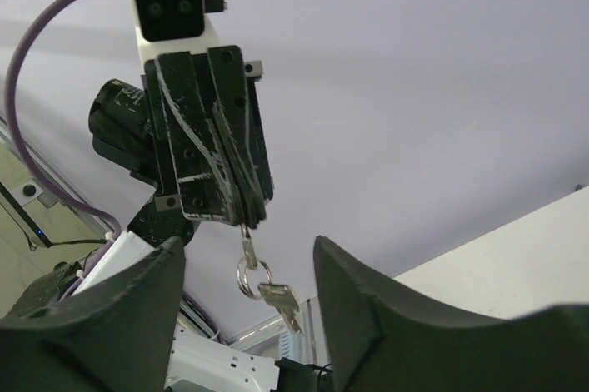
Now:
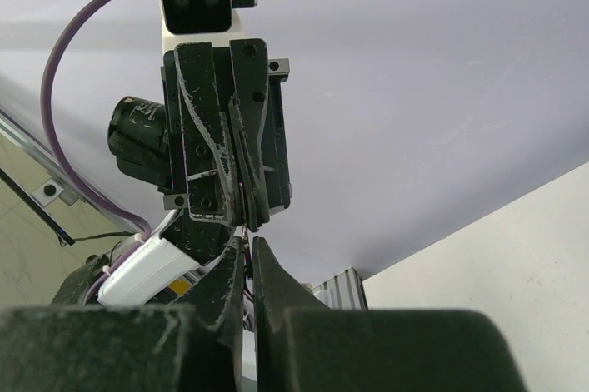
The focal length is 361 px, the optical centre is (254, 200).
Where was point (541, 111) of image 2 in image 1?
[504, 158]
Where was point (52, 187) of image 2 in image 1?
[32, 188]
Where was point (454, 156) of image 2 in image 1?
[427, 192]
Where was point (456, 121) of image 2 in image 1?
[430, 159]
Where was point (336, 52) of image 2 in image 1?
[327, 85]
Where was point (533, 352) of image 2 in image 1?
hidden
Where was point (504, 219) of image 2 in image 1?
[469, 254]
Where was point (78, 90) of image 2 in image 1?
[73, 94]
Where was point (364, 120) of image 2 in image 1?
[348, 150]
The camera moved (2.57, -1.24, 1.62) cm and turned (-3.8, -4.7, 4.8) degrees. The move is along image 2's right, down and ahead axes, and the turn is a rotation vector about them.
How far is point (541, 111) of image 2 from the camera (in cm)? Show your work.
Same point in image 1: (504, 158)
Lens distortion: small
Corrected for the turn = (504, 158) rotated by (3.8, 4.7, -4.8) degrees = (548, 106)
Shift in x = 548 - 541 = 7 px, too small to triangulate
Depth by eye ≈ 60.7 cm
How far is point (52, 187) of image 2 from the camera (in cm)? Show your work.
Same point in image 1: (32, 188)
Lens distortion: small
Corrected for the turn = (32, 188) rotated by (3.8, 4.7, -4.8) degrees = (69, 182)
Shift in x = 69 - 52 = 17 px
Pixels from centre = 69 - 254 = -185 px
Depth = (focal length × move right - pixels from centre × move ahead) / shift = (361 × 2.57 - (-185) × 1.62) / 17 = (927.77 - (-299.7)) / 17 = 1227.47 / 17 = 72.2 cm
